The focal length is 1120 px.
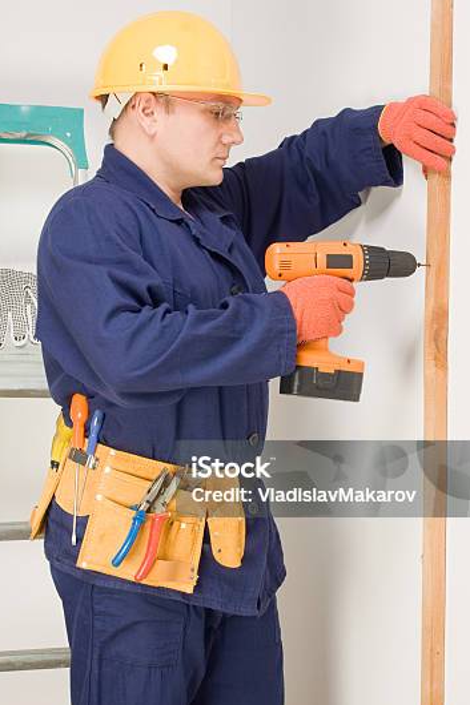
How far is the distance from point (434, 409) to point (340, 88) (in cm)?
71

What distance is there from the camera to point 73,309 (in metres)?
1.62

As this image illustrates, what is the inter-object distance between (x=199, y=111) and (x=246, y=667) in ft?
2.99

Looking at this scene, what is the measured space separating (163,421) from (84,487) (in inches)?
6.7

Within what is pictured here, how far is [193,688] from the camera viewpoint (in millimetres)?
1797

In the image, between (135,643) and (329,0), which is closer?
(135,643)

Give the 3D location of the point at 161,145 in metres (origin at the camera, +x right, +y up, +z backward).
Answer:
(-0.12, 0.33, -1.77)

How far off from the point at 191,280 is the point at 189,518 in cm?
37

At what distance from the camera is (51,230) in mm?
1678

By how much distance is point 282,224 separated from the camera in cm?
208

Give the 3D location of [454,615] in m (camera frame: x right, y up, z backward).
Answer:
(0.33, -0.40, -1.69)

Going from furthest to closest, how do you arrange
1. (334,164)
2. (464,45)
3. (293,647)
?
(293,647)
(334,164)
(464,45)

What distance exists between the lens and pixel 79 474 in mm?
1781

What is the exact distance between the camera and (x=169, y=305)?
169 cm

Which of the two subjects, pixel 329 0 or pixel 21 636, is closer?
pixel 329 0

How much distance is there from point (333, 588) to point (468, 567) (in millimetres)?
573

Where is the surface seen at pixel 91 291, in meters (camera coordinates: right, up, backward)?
(-0.21, 0.09, -1.60)

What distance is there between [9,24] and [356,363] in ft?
4.81

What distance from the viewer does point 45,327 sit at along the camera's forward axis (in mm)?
1732

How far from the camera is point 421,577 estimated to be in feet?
5.87

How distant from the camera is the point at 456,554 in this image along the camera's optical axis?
1677mm

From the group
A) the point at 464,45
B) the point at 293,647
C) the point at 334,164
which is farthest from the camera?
the point at 293,647

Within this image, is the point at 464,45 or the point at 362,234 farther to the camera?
the point at 362,234
